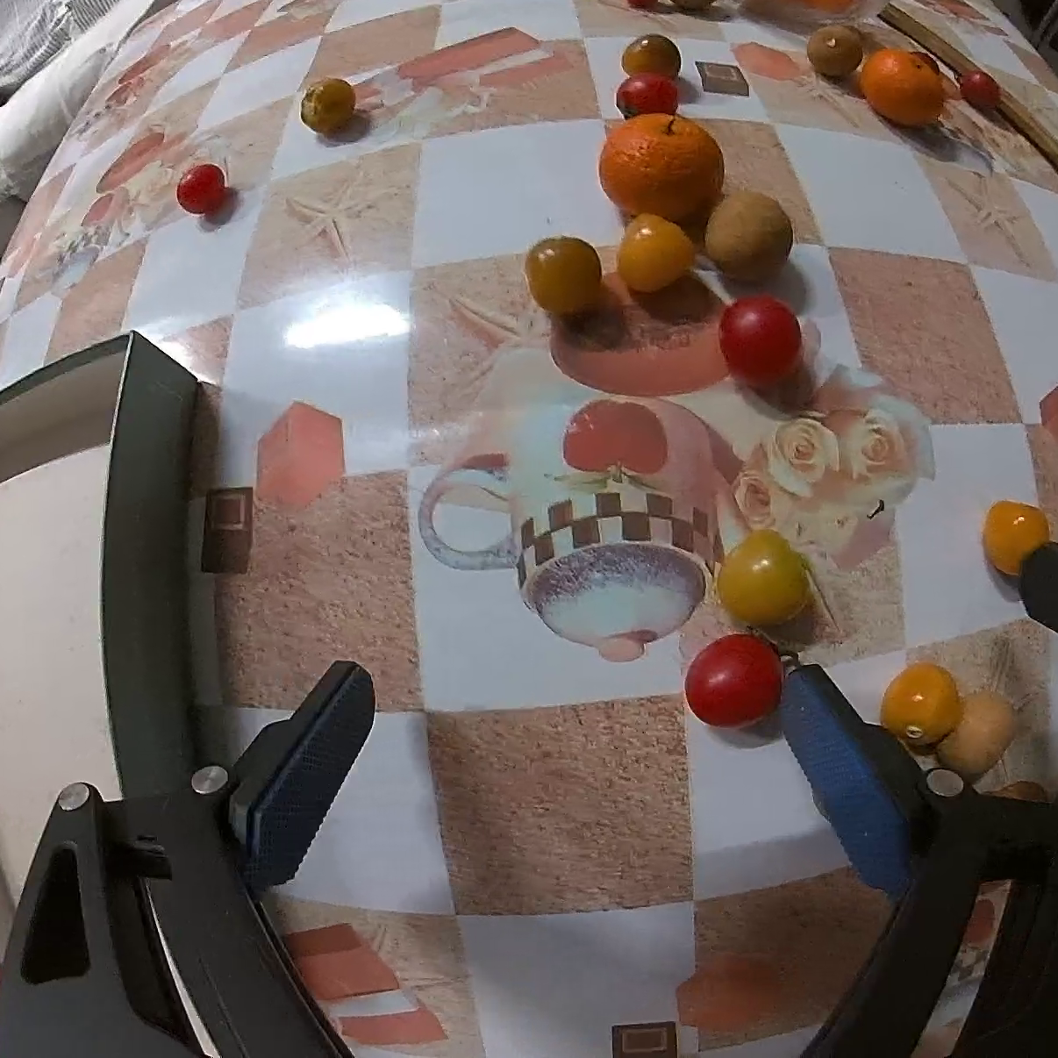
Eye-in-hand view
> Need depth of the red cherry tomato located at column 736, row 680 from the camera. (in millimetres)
~112 millimeters
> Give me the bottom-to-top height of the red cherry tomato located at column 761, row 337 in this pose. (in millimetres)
~19 millimeters
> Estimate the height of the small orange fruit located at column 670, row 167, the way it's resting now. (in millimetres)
~29 millimeters
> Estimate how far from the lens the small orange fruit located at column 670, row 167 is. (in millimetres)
~124 millimeters
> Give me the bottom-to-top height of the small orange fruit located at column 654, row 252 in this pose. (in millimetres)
~18 millimeters
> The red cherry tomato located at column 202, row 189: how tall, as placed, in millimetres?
~18 millimeters
